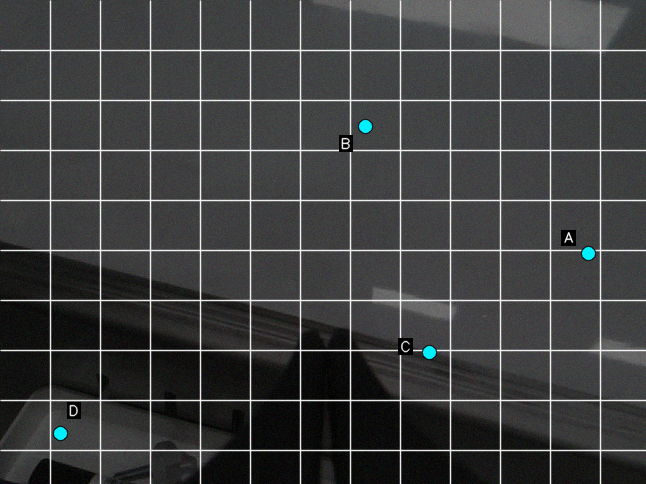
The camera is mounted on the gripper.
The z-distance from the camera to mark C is 17.7 centimeters.
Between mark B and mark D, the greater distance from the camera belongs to mark D.
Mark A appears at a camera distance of 17.5 centimeters.
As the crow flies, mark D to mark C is 23.5 centimeters.
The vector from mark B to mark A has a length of 9.0 centimeters.
